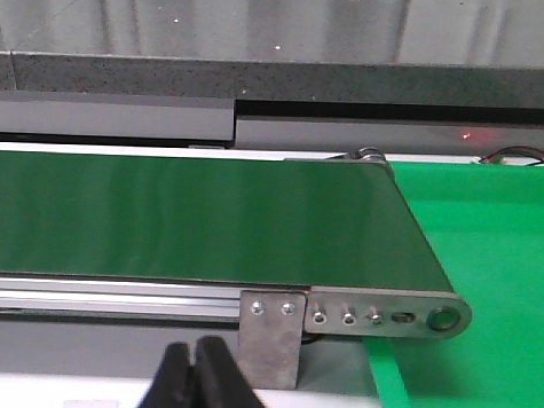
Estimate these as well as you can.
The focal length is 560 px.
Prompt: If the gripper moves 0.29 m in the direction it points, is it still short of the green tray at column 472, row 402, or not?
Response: nope

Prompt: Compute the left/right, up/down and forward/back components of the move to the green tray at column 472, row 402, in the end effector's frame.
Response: You'd move 0.151 m to the right, 0.128 m down and 0.162 m forward.

